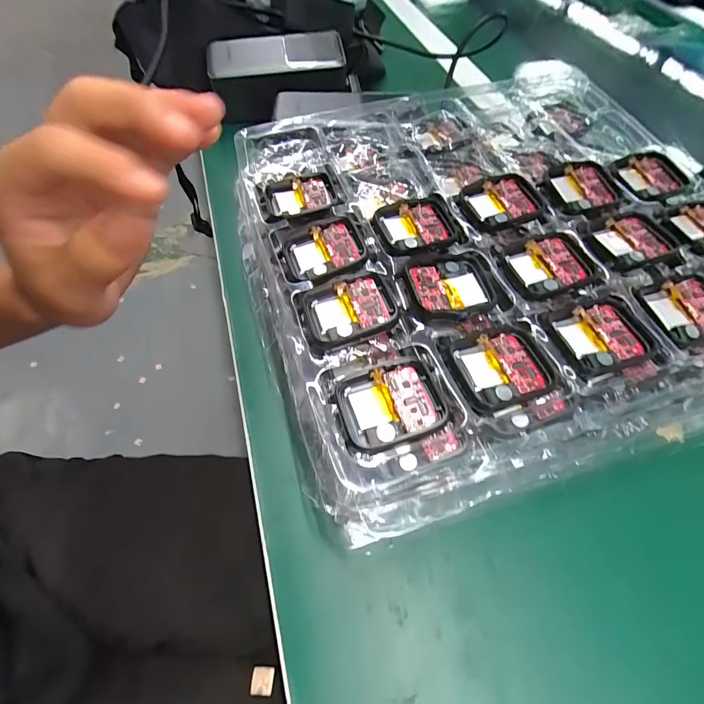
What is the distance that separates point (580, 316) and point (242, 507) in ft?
0.908

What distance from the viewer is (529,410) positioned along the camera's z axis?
0.174 m

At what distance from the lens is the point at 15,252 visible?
0.177 metres

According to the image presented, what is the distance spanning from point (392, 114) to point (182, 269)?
1055 millimetres

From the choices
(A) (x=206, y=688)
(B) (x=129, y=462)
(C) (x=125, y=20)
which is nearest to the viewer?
(A) (x=206, y=688)

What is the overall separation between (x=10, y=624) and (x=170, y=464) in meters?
0.147

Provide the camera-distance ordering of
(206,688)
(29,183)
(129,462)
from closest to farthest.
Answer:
(29,183), (206,688), (129,462)

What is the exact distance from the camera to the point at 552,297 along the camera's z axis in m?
0.203

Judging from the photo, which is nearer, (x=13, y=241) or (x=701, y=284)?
(x=13, y=241)

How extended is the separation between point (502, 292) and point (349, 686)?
7.92 inches

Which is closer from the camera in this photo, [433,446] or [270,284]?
[433,446]

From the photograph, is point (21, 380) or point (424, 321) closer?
point (424, 321)

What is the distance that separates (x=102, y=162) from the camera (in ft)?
0.476

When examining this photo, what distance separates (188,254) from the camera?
123.5 centimetres

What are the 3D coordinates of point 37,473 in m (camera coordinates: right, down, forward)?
(-0.276, 0.107, 0.344)

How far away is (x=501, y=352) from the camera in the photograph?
18.7cm

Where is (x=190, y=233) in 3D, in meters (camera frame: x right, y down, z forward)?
(-0.517, -0.378, 1.252)

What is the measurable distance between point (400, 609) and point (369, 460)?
80mm

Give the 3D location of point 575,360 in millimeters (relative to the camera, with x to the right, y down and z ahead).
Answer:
(105, 4, 183)

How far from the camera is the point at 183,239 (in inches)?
50.46

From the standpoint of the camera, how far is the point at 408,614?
184 millimetres

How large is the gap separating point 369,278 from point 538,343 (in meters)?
0.088

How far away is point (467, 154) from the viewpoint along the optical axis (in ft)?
0.907
